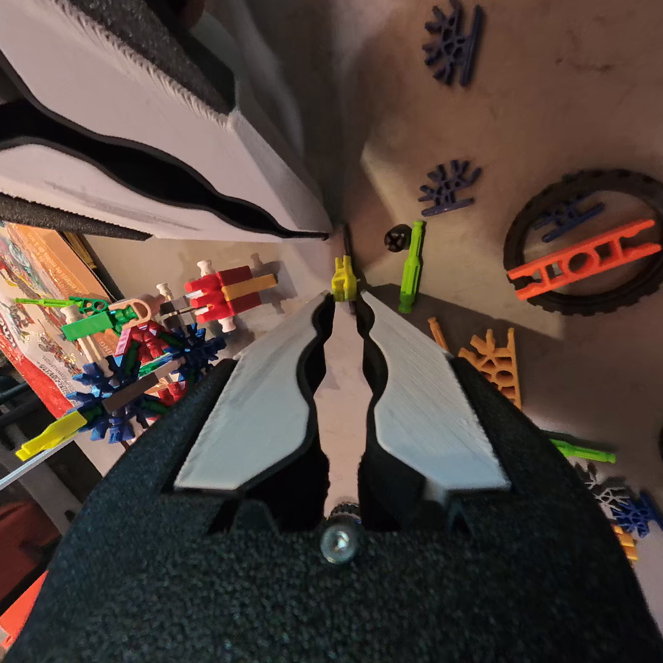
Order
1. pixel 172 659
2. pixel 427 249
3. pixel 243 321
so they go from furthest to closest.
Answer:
pixel 243 321 → pixel 427 249 → pixel 172 659

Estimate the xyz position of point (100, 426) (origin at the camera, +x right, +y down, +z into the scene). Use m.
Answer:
(-0.094, 0.039, 0.141)

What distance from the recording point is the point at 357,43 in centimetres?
10.9

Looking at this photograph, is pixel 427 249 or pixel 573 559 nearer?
pixel 573 559

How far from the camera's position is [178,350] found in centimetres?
18.8

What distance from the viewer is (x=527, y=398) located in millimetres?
134

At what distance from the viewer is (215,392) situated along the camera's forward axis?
86mm

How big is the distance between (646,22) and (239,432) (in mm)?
137

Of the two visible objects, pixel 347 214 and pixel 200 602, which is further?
pixel 347 214

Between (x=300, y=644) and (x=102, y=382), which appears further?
(x=102, y=382)

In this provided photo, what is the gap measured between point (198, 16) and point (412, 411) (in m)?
0.12

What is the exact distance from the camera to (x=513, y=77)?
0.09 m

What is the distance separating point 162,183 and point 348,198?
6.6cm

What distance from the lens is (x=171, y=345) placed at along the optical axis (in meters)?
0.18

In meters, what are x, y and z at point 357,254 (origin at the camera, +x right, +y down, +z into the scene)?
(0.012, -0.033, 0.144)

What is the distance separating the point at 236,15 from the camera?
0.407 feet

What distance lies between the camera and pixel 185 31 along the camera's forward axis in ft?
0.23

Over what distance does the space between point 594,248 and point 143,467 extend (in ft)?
0.44

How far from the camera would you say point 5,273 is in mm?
318

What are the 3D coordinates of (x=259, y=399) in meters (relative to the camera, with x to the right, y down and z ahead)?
(-0.017, 0.017, 0.083)

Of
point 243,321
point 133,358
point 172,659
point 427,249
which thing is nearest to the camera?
point 172,659

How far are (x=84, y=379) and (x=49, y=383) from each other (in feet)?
1.20

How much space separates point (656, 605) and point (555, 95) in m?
0.22
